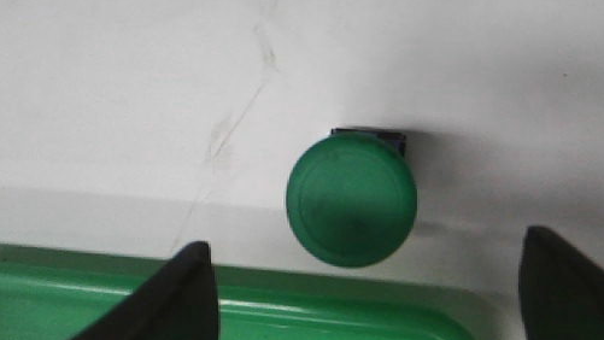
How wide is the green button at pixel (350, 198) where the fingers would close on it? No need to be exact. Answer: Looks like 0.04 m.
